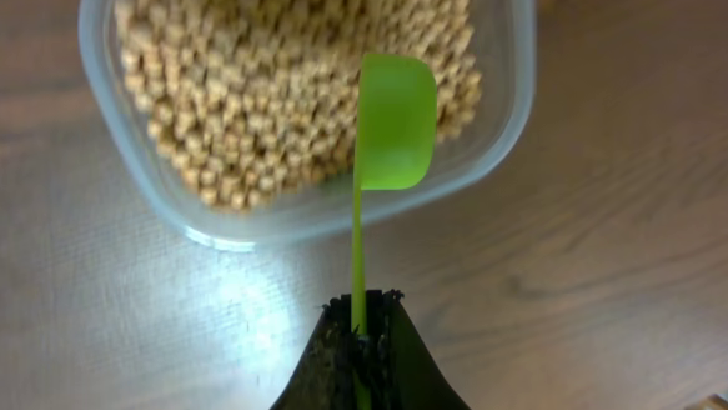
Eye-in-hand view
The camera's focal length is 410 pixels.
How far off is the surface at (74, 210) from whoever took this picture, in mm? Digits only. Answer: 201
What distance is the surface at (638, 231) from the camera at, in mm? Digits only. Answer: 327
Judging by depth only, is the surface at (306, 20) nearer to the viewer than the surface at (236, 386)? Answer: yes
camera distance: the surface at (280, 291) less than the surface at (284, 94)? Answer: no
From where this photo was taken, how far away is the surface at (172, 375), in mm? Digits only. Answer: 253
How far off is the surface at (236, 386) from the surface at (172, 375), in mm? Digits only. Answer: 42
